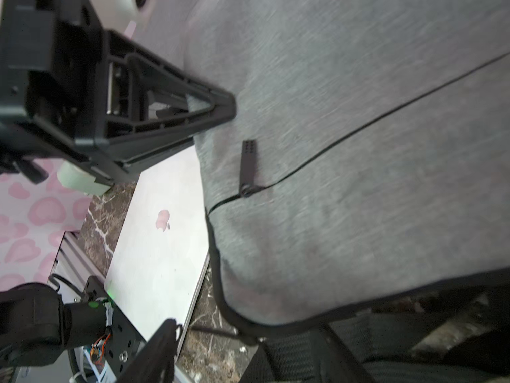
in-plane offset from the tool axis to the black strap seen at (297, 362):
right: 50mm / down: 123mm
fingertip plane to the black strap seen at (297, 362):
59mm
